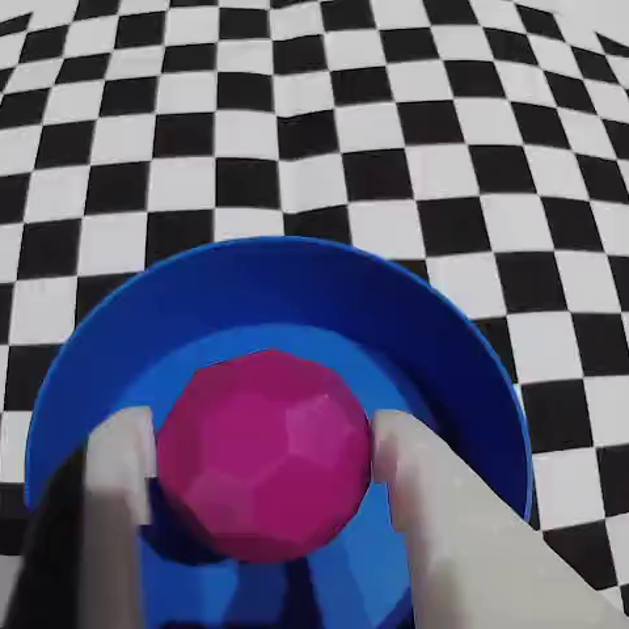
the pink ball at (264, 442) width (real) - 3.8 cm.
